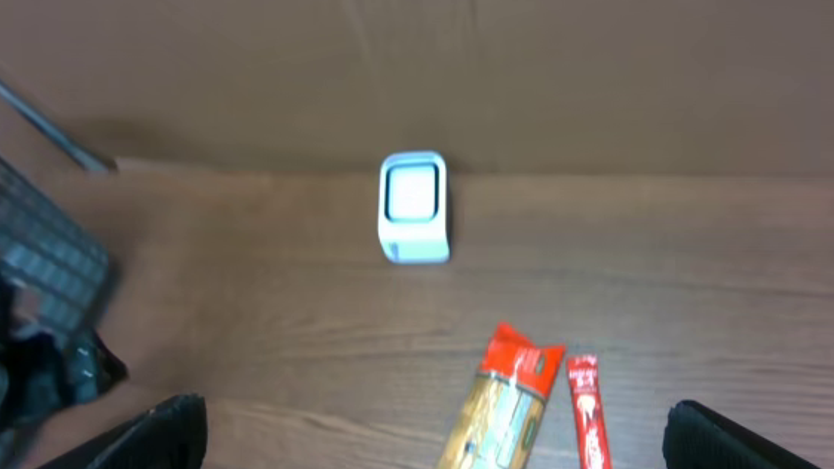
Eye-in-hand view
the white barcode scanner at (x=413, y=193) est. width - 8.9 centimeters
the white barcode scanner at (x=413, y=193) end-to-end length - 14.7 centimeters
